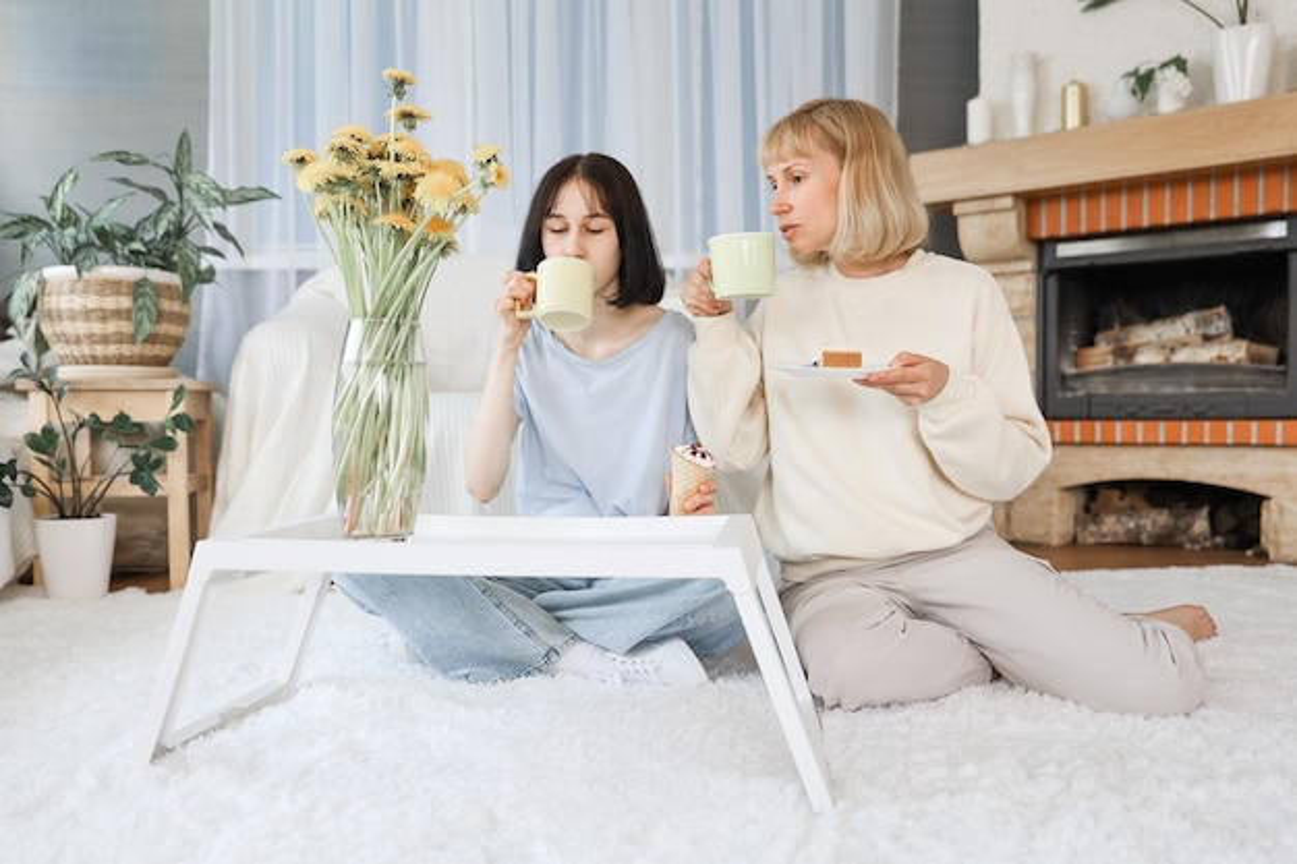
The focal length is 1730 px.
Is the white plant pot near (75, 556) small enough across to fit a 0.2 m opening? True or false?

true

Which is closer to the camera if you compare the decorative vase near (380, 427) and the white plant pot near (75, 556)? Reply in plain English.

Of the decorative vase near (380, 427) and the white plant pot near (75, 556), the shallower in depth is the decorative vase.

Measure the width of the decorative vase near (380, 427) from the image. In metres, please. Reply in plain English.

A grasp on the decorative vase near (380, 427) requires a jaw opening of about 0.12 m.

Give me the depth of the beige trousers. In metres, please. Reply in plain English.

In camera coordinates, the beige trousers has a depth of 2.49 m.

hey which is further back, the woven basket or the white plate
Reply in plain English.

Between the woven basket and the white plate, the greater distance from the camera belongs to the woven basket.

